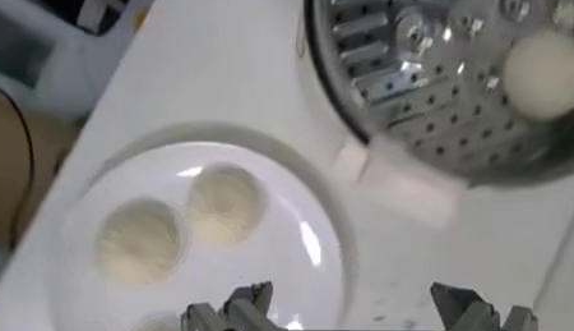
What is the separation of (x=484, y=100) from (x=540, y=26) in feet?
0.287

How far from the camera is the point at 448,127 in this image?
361 mm

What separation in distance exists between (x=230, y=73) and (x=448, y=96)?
0.251 meters

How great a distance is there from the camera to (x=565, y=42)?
0.338 meters

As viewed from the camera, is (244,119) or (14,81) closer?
(244,119)

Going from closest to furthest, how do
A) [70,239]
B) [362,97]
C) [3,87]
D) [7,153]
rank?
[362,97], [70,239], [3,87], [7,153]

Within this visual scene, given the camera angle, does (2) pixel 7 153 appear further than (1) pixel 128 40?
Yes

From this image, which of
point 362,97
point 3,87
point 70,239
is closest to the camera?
point 362,97

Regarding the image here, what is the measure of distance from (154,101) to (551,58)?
1.320ft

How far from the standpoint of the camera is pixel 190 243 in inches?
18.73

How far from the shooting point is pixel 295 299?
479 millimetres

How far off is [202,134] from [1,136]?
974mm

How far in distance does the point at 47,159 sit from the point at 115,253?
2.886 ft

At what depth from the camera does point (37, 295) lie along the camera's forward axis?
46.6 centimetres

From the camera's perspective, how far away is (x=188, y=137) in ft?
1.605

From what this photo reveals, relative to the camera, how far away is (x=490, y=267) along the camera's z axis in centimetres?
50.1

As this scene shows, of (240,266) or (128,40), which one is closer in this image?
(240,266)

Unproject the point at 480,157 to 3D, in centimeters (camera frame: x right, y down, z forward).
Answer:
(17.4, -0.7, 35.9)

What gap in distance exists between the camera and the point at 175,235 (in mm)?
474

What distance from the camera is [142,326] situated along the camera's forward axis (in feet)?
1.534

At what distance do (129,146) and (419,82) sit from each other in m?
0.318

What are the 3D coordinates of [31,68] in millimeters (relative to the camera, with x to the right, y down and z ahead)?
(-557, -210, 996)

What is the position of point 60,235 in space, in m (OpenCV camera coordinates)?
(-0.242, 0.076, 0.473)
